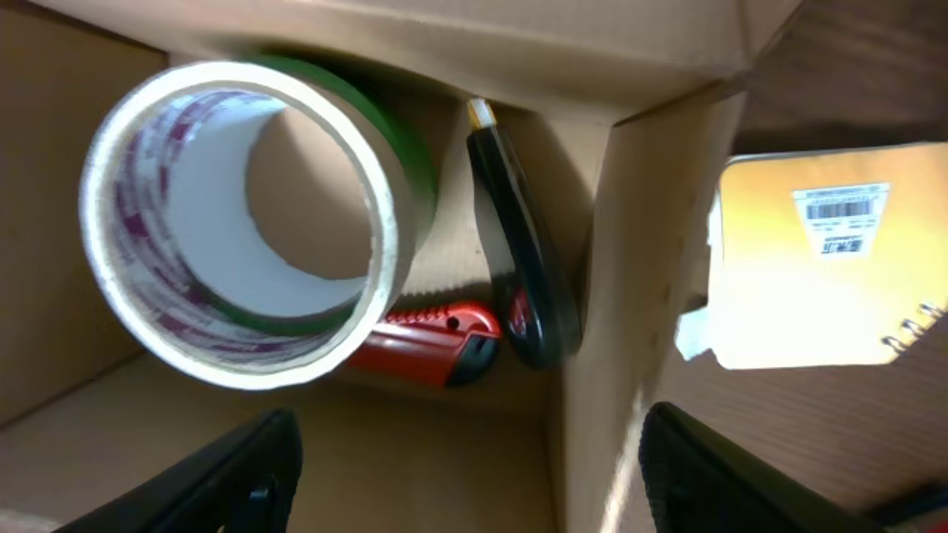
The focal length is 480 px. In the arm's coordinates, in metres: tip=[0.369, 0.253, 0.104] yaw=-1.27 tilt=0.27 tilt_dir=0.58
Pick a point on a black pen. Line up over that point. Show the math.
Black pen: at (510, 253)
Going straight down, the gripper lands at: (489, 309)
Error right in the image ≈ 0.008 m
Error up in the image ≈ 0.026 m
Image right, in the arm's axes = (cos(yaw), sin(yaw)) = (cos(-1.27), sin(-1.27)) = (0.296, -0.955)
Image up, in the arm's axes = (-sin(yaw), cos(yaw)) = (0.955, 0.296)
Move = error right × image right + error up × image up = 0.008 × (0.296, -0.955) + 0.026 × (0.955, 0.296) = (0.027, 0.000) m
New position = tip + move = (0.369, 0.253) + (0.027, 0.000) = (0.396, 0.253) m
Distance to move = √(0.027² + 0.000²) = 0.027 m
Lined up already (within 0.02 m)? 0.027 ≥ 0.02, so no
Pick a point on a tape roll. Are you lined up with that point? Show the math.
Tape roll: at (243, 222)
Going straight down, the gripper lands at: (489, 309)
Error right in the image ≈ -0.102 m
Error up in the image ≈ 0.034 m
Image right, in the arm's axes = (cos(yaw), sin(yaw)) = (cos(-1.27), sin(-1.27)) = (0.296, -0.955)
Image up, in the arm's axes = (-sin(yaw), cos(yaw)) = (0.955, 0.296)
Move = error right × image right + error up × image up = -0.102 × (0.296, -0.955) + 0.034 × (0.955, 0.296) = (0.002, 0.107) m
New position = tip + move = (0.369, 0.253) + (0.002, 0.107) = (0.371, 0.360) m
Distance to move = √(0.002² + 0.107²) = 0.107 m
Lined up (within 0.02 m)? 0.107 ≥ 0.02, so no
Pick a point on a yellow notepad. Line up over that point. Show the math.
Yellow notepad: at (822, 267)
Going straight down, the gripper lands at: (489, 309)
Error right in the image ≈ 0.121 m
Error up in the image ≈ 0.020 m
Image right, in the arm's axes = (cos(yaw), sin(yaw)) = (cos(-1.27), sin(-1.27)) = (0.296, -0.955)
Image up, in the arm's axes = (-sin(yaw), cos(yaw)) = (0.955, 0.296)
Move = error right × image right + error up × image up = 0.121 × (0.296, -0.955) + 0.020 × (0.955, 0.296) = (0.055, -0.110) m
New position = tip + move = (0.369, 0.253) + (0.055, -0.110) = (0.424, 0.143) m
Distance to move = √(0.055² + (-0.110)²) = 0.123 m
Lined up already (within 0.02 m)? 0.123 ≥ 0.02, so no
